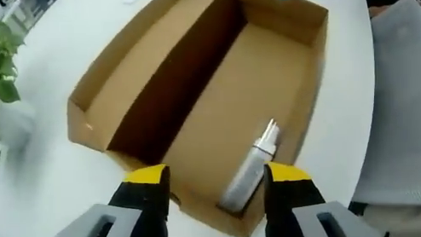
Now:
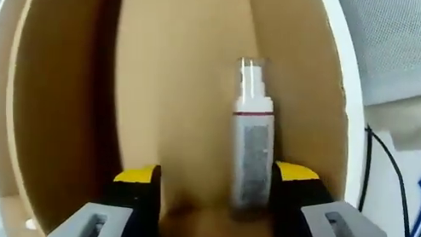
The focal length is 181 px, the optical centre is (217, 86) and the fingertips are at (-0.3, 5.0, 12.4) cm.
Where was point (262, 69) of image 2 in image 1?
[281, 130]
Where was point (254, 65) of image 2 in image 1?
[276, 125]
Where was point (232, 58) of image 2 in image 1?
[269, 117]
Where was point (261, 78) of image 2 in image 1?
[276, 134]
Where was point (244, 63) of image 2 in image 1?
[271, 122]
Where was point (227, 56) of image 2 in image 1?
[268, 114]
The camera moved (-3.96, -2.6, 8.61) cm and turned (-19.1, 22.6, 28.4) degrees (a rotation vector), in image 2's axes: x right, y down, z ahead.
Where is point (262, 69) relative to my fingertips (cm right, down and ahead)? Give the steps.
Match in image 1: (281, 130)
Lens distortion: too large to triangulate
Depth: about 13.6 cm
Right of the camera = (x - centre x) * depth / focal length = (262 - 217) * 13.6 / 181 = 3.4 cm
Down from the camera = (y - centre y) * depth / focal length = (69 - 86) * 13.6 / 181 = -1.3 cm
Offset = (right, down, depth) - fingertips = (3.4, -1.3, 13.6) - (-0.3, 5.0, 12.4) = (3.7, -6.3, 1.2) cm
Between the fingers? no
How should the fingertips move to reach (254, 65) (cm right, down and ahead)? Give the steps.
Match in image 1: (276, 125)
Lens distortion: too large to triangulate
Depth: about 13.4 cm
Right of the camera = (x - centre x) * depth / focal length = (254 - 217) * 13.4 / 181 = 2.7 cm
Down from the camera = (y - centre y) * depth / focal length = (65 - 86) * 13.4 / 181 = -1.6 cm
Offset = (right, down, depth) - fingertips = (2.7, -1.6, 13.4) - (-0.3, 5.0, 12.4) = (3.0, -6.6, 1.0) cm
Between the fingers? no
